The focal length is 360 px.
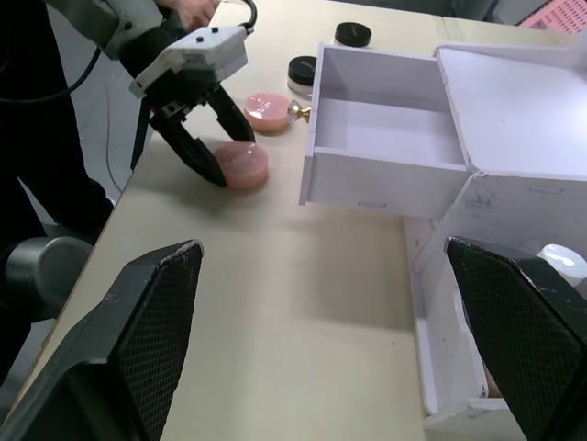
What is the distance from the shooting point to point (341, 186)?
240mm

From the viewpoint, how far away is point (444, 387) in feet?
0.716

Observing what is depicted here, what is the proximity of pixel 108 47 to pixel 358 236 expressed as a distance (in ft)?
0.867

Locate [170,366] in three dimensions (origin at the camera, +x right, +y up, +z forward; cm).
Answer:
(-2.6, -3.1, 7.4)

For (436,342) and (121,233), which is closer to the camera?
(436,342)

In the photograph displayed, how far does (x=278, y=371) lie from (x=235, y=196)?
0.164 metres

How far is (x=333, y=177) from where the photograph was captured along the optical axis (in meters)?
0.235

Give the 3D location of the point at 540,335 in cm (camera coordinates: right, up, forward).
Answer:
(4.5, -2.2, 6.5)

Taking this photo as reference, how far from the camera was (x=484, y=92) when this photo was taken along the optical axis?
0.872ft

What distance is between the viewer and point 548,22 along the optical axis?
3.398 feet

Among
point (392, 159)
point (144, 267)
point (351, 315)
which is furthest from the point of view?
point (351, 315)

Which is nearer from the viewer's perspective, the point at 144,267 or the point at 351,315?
the point at 144,267

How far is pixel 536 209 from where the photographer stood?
8.63 inches

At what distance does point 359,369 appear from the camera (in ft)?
0.823

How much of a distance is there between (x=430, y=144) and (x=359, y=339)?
0.165m

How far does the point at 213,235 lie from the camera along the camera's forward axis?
31.1cm

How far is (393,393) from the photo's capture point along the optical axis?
24.3 centimetres

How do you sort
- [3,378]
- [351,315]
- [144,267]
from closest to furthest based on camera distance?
[144,267]
[351,315]
[3,378]

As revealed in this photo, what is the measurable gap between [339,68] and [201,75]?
0.403ft

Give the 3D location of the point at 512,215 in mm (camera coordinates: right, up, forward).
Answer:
(137, 2, 225)

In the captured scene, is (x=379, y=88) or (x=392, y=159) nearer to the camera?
(x=392, y=159)

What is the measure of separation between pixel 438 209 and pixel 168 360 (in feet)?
0.704

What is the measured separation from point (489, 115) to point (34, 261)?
17.46 inches
